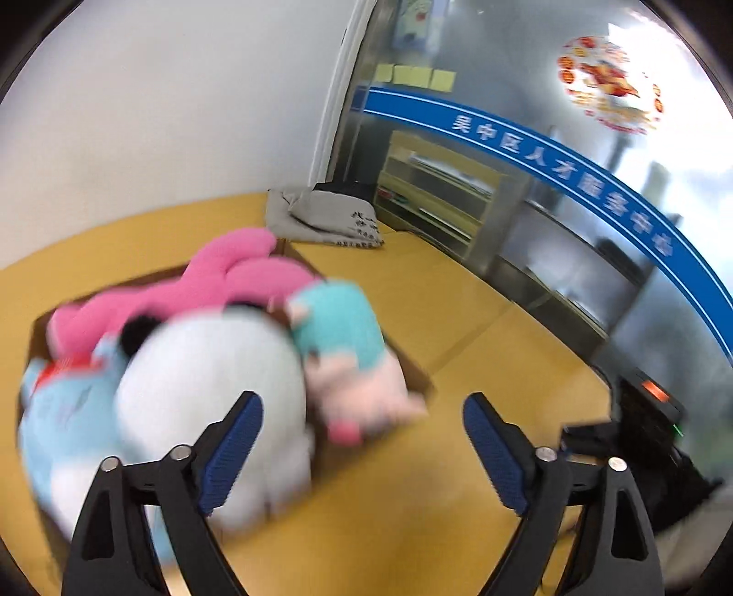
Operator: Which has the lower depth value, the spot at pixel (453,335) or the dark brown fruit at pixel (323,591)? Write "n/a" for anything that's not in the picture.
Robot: n/a
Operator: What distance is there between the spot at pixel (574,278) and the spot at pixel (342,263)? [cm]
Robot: 60.1 cm
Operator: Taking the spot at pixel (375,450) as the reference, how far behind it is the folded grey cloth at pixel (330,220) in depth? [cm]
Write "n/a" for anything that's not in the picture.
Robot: 37.7 cm
